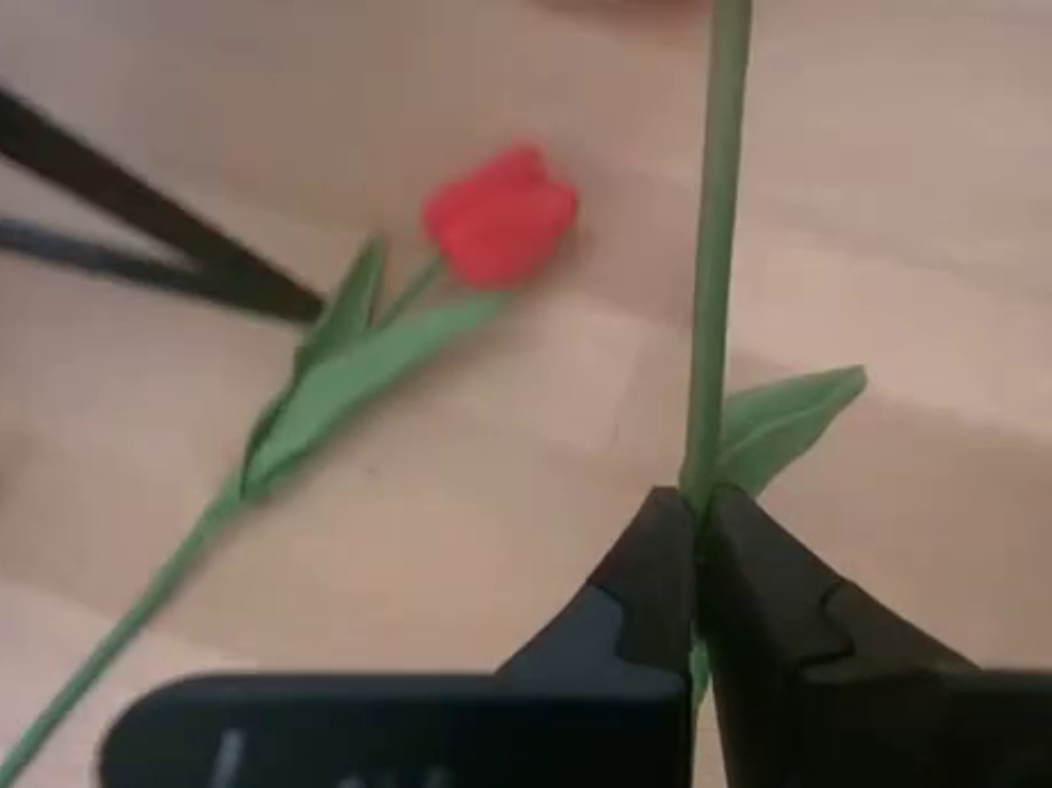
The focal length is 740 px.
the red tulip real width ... 1.7 inches
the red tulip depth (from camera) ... 8.5 inches
